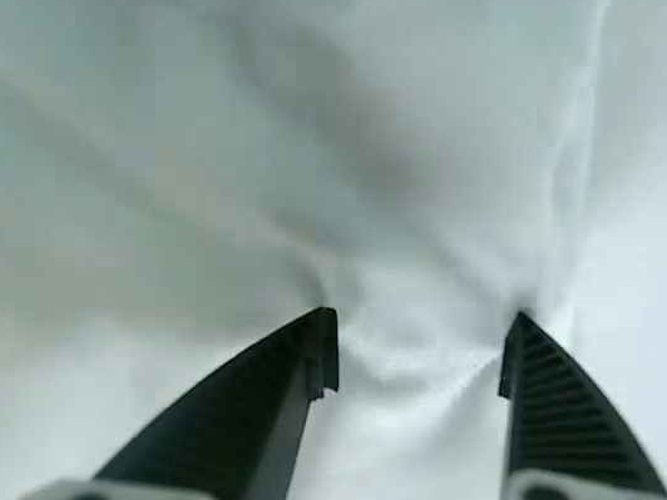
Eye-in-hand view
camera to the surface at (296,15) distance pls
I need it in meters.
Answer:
Approx. 0.109 m
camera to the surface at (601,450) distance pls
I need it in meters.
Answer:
Approx. 0.084 m
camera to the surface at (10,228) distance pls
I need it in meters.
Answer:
Approx. 0.137 m
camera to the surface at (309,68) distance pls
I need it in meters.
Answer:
Approx. 0.114 m
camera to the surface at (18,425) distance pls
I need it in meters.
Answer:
Approx. 0.167 m
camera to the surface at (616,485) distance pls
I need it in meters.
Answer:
Approx. 0.076 m
